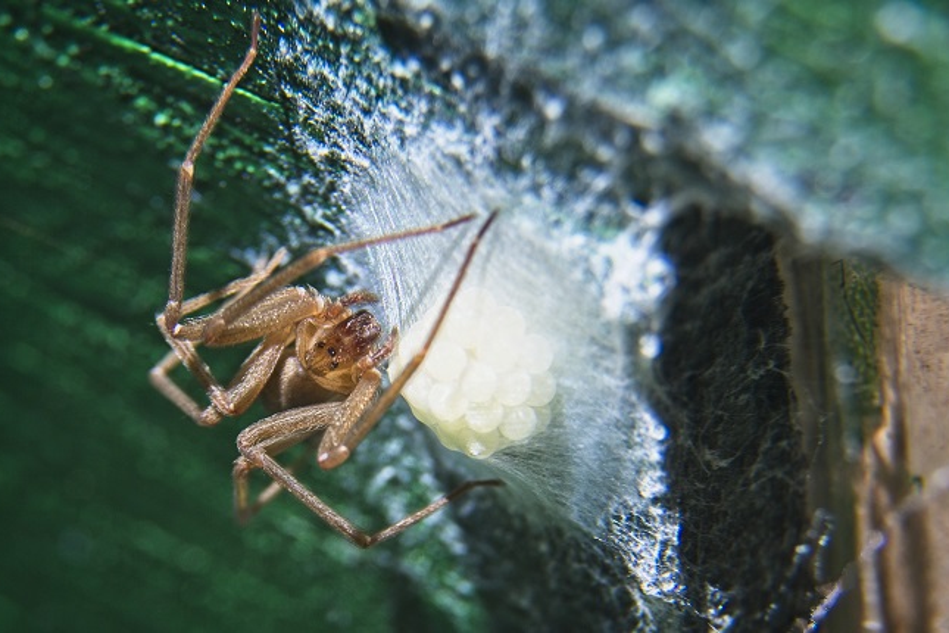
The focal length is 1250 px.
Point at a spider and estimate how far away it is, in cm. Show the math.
Position in the image: (287, 354)
Opposite edges: (199, 133), (367, 543)
Apparent size = sqrt((367 - 199)^2 + (543 - 133)^2) = 443 px
Real size ≈ 1.2 cm
Distance = focal length * real size / apparent size = 1250 * 1.2 / 443 = 3.4 cm
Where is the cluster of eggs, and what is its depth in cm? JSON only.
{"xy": [478, 376], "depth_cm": 2.6}
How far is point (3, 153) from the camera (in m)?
0.034
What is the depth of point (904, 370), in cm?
2.4
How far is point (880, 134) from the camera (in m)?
0.019
